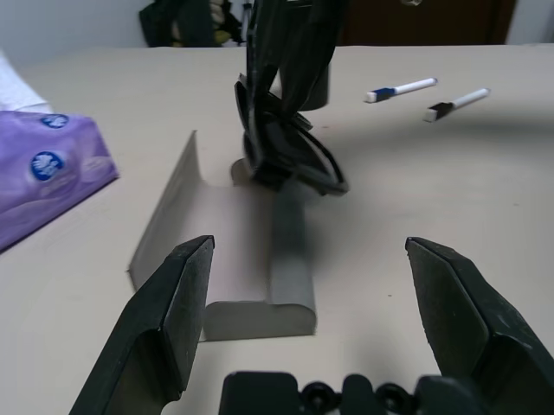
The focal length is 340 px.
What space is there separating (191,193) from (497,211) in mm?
218

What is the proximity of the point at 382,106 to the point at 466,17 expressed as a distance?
66.47 inches

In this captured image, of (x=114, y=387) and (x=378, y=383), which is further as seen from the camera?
(x=378, y=383)

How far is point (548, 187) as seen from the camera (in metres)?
0.245

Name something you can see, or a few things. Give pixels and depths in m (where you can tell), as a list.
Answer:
- blue-capped pen [398, 90]: 0.430 m
- white pen [456, 104]: 0.377 m
- open grey glasses case [234, 259]

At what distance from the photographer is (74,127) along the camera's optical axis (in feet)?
0.929

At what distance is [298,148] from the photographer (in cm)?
17.5

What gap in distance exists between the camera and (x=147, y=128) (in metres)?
0.432

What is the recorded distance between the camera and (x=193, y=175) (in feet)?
0.868

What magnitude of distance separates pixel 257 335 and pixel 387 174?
0.178 m

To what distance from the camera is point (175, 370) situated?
8.0 cm

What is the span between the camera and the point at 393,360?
0.153 m

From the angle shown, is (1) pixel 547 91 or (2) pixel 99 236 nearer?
(2) pixel 99 236

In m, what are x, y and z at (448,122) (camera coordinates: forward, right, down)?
(0.352, 0.178, -0.093)

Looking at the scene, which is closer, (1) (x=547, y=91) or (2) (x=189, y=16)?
(1) (x=547, y=91)

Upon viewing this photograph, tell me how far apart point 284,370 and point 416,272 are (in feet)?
0.265

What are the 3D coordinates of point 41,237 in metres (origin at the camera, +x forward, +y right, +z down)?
(0.262, -0.183, 0.020)

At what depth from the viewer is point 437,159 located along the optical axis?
0.963 feet
